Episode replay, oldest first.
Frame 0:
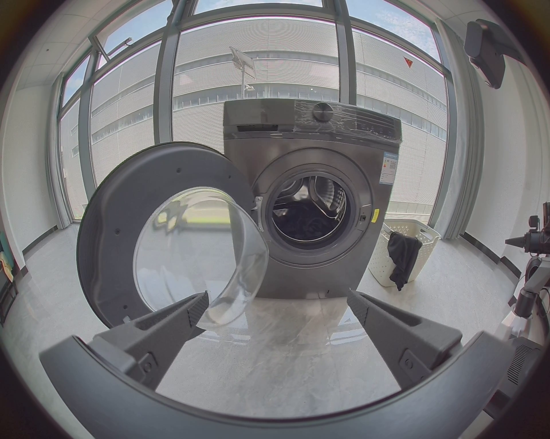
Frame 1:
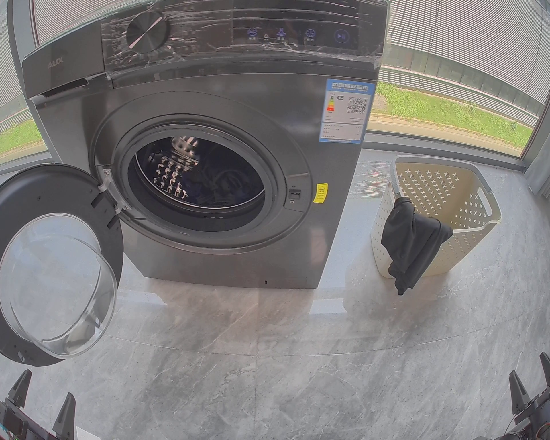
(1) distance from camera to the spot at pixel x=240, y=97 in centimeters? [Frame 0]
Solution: 94.7 centimetres
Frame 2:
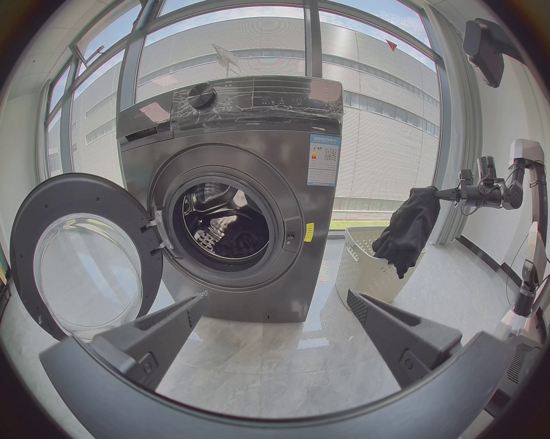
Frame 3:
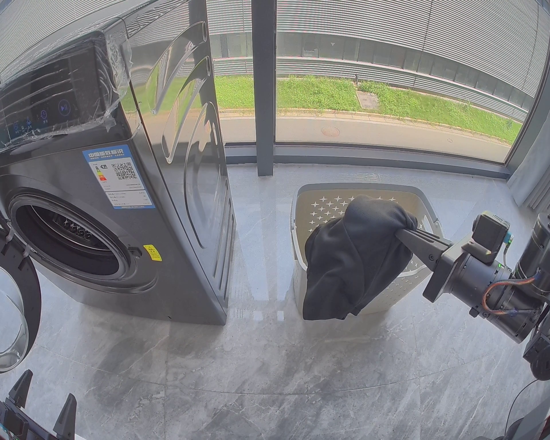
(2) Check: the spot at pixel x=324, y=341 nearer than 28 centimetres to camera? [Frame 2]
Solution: nope
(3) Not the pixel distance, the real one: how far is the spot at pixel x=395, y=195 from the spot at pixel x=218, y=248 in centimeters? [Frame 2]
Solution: 150.2 centimetres
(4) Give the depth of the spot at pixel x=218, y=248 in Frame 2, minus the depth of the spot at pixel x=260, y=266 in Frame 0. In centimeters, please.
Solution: 15.5 centimetres
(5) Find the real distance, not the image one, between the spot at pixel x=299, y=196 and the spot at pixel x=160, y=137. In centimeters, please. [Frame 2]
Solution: 36.3 centimetres
